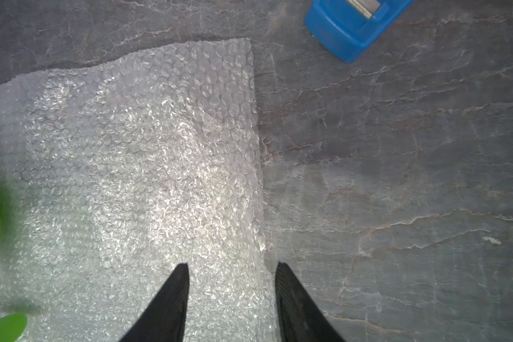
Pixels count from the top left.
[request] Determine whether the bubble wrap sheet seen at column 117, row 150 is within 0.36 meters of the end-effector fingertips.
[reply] Yes
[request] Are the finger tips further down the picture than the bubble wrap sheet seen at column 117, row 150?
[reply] Yes
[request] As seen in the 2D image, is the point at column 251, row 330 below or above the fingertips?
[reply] Below
